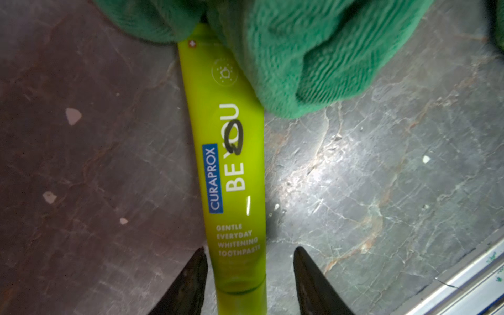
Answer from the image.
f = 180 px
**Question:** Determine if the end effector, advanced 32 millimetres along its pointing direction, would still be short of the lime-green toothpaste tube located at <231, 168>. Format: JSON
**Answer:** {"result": false}

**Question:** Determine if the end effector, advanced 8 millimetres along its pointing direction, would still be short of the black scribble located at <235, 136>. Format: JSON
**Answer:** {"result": true}

